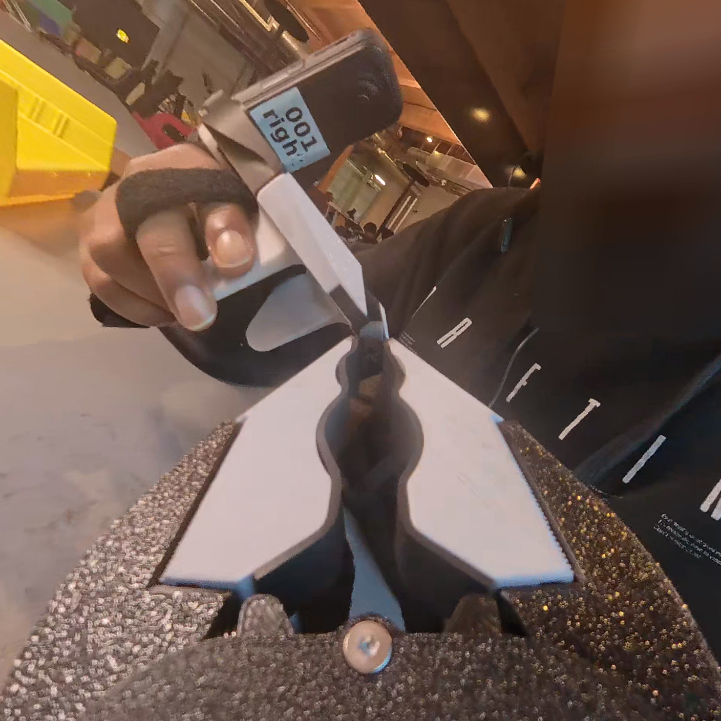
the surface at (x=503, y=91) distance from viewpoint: 423.9 cm
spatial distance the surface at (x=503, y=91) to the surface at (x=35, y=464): 512.8 cm
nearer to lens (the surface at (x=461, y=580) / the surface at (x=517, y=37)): the surface at (x=461, y=580)
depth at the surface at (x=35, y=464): 18.7 cm
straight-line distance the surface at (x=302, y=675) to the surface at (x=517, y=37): 517.9 cm
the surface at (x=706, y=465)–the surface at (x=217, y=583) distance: 25.9 cm
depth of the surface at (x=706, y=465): 21.1 cm
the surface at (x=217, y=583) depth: 6.2 cm
